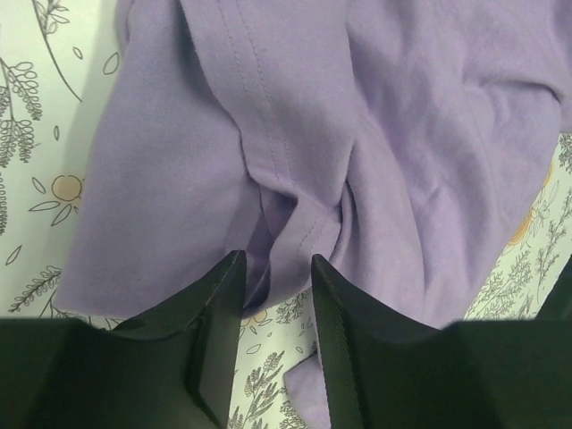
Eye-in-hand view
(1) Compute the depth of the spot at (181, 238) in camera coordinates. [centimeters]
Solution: 14.9 centimeters from the camera.
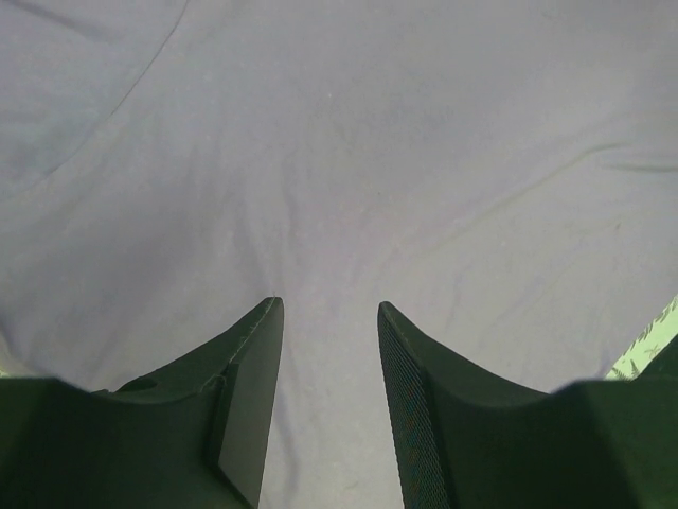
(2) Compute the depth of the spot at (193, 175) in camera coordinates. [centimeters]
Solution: 25.3 centimeters from the camera.
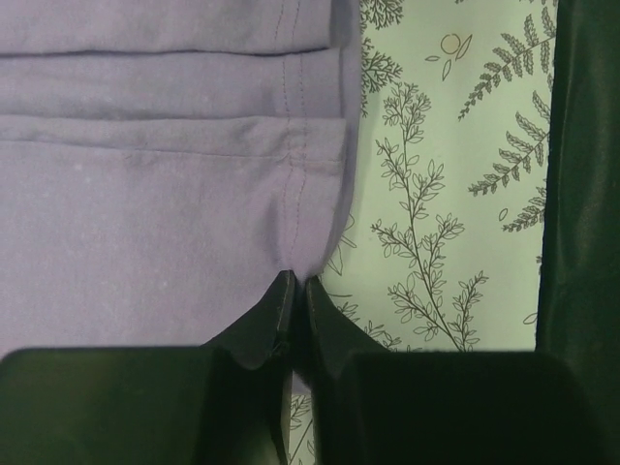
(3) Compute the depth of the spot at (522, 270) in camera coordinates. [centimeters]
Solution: 14.7 centimeters from the camera.
